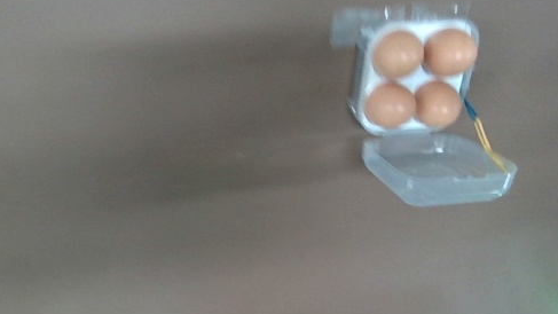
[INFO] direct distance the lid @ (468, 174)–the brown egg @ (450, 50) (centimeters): 10.9
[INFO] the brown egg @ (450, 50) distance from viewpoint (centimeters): 37.7
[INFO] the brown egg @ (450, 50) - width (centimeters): 4.3
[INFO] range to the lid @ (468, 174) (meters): 0.359
